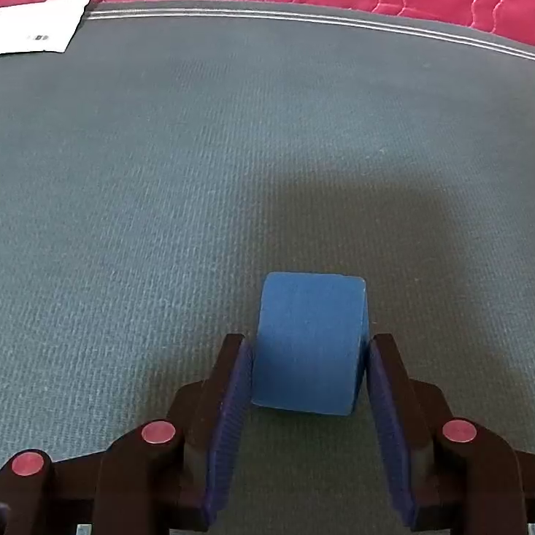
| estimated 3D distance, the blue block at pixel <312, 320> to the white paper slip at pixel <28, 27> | 0.34 meters. |
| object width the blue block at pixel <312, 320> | 0.03 meters. |
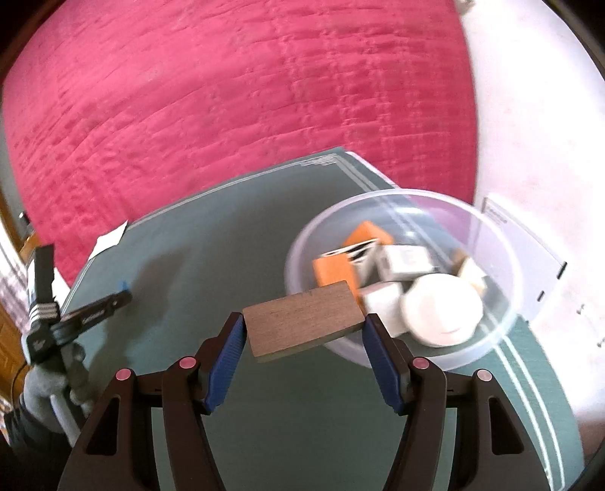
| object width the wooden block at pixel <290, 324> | 0.03 meters. |
